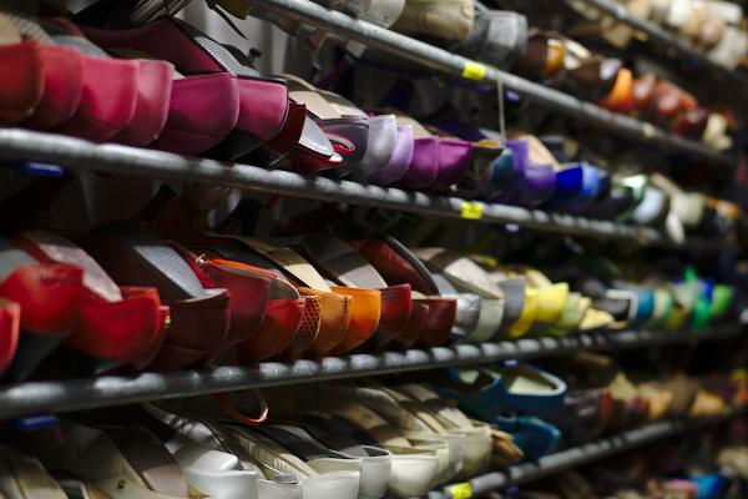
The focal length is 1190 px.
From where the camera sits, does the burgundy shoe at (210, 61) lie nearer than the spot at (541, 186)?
Yes.

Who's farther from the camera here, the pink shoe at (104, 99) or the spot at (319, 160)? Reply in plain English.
Of the pink shoe at (104, 99) and the spot at (319, 160), the one sitting further away is the spot at (319, 160).

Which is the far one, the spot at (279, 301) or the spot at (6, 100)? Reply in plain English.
Comparing the spot at (6, 100) and the spot at (279, 301), the more distant object is the spot at (279, 301).

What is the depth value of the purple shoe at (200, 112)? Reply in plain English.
By my estimate, the purple shoe at (200, 112) is 99.4 centimetres from the camera.

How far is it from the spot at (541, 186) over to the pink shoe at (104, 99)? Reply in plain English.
From the spot at (541, 186) to the pink shoe at (104, 99) it is 68.8 centimetres.

